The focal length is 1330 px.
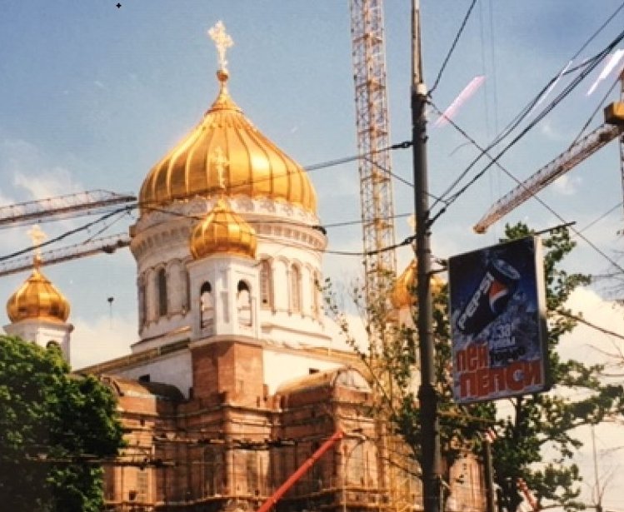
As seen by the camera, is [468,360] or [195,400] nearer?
[468,360]

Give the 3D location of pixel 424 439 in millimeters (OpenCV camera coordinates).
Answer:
(1496, 2438, 17625)

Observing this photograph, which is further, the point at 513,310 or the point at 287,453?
the point at 287,453

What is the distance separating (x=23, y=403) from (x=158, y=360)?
16.0 meters

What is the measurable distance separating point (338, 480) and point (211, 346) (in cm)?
735

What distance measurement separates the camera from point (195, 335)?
53.0 metres

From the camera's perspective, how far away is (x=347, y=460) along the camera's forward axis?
165 feet

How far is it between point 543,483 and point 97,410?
1444 cm

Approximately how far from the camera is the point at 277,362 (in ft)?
179

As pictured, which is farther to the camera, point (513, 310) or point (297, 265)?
point (297, 265)

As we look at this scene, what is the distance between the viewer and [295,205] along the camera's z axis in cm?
5950

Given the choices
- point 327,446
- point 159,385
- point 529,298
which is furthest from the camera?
point 159,385

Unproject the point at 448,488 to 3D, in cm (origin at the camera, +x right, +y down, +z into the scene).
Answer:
(223, 380, 2167)

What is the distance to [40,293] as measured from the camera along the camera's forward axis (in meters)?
59.4

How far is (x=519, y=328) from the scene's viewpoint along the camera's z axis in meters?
17.1

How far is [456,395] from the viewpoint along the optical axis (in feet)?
57.6

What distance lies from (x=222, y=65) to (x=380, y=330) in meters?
29.6

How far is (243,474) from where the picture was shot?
50.1 meters

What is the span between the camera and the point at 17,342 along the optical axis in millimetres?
40750

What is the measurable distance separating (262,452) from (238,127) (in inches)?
667

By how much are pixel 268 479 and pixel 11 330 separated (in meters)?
15.1

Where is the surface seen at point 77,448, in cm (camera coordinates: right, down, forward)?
(-701, 576, 3969)

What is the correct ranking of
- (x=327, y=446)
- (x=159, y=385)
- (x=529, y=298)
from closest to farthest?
(x=529, y=298) < (x=327, y=446) < (x=159, y=385)
